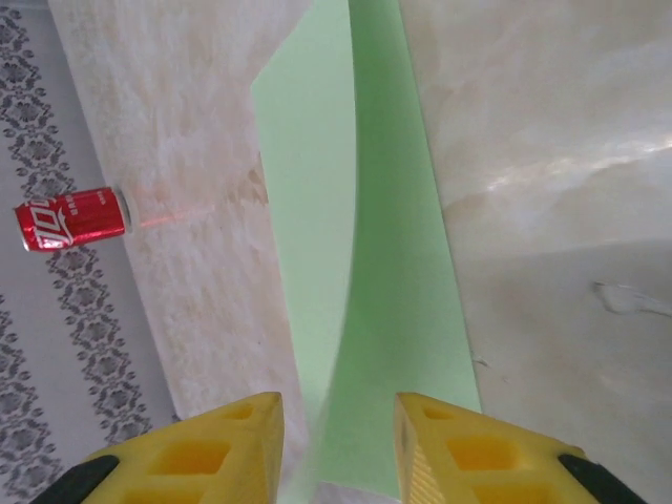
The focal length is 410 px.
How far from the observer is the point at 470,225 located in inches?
4.71

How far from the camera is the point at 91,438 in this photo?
25.11 inches

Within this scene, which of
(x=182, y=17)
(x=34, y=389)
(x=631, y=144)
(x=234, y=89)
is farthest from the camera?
(x=34, y=389)

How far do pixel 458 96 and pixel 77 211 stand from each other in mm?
518

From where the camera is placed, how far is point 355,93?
14.2 centimetres

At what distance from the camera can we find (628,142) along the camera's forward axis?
0.084m

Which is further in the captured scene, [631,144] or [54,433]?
[54,433]

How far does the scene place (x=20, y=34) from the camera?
2.066 feet

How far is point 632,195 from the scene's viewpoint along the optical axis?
0.280ft

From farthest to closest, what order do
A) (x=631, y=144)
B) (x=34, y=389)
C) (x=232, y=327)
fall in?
(x=34, y=389) > (x=232, y=327) > (x=631, y=144)

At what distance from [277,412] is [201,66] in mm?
219

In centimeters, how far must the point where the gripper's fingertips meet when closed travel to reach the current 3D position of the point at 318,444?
16.4

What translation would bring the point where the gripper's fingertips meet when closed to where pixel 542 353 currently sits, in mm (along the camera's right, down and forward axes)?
(56, -9, 19)

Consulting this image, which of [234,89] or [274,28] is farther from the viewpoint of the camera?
[234,89]

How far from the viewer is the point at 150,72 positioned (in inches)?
12.36

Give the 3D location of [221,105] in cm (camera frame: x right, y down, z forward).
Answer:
(-6.4, -8.5, 23.0)

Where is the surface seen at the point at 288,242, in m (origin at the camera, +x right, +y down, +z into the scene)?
(-0.024, -0.007, 0.208)

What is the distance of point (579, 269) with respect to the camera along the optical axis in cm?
9.8

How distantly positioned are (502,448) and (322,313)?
0.433ft

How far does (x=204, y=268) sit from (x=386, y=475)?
8.54 inches

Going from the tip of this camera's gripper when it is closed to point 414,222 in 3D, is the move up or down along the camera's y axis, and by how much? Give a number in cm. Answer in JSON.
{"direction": "up", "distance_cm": 4.7}

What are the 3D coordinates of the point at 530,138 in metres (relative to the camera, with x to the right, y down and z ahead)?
(0.047, -0.029, 0.099)

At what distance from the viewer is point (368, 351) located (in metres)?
0.175

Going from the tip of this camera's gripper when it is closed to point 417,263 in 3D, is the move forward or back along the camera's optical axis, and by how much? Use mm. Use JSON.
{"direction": "forward", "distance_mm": 46}

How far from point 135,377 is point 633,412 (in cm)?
72.3
